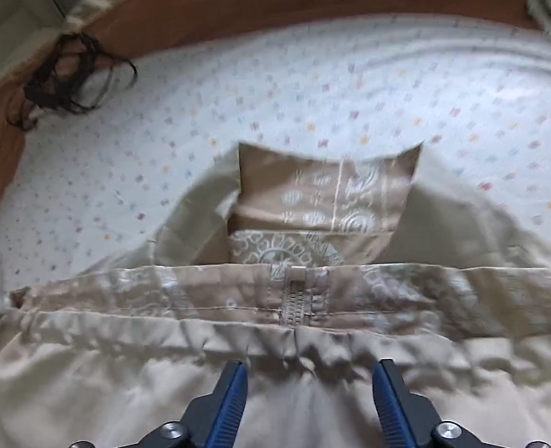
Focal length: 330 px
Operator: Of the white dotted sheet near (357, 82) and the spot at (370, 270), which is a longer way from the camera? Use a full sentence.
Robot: Of the white dotted sheet near (357, 82) and the spot at (370, 270), the camera is farther from the white dotted sheet near (357, 82).
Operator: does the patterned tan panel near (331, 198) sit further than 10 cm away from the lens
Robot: yes
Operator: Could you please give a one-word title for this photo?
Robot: Fabric
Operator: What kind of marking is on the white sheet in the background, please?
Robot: Small multicoloured dots
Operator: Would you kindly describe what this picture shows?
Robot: A two-fingered gripper with blue and black fingers is in front of a beige fabric item with a short zipper and a white patterned lining, lying on a light sheet with a tangle of dark cable near the corner.
